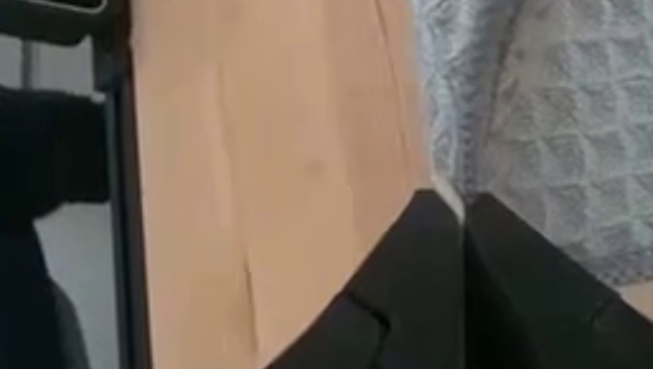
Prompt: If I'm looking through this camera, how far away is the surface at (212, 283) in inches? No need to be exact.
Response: Approx. 11 inches.

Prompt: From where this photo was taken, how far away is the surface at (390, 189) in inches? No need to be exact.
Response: Approx. 8 inches.

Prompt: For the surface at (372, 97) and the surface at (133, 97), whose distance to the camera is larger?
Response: The surface at (133, 97).

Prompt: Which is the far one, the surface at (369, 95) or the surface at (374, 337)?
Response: The surface at (369, 95).

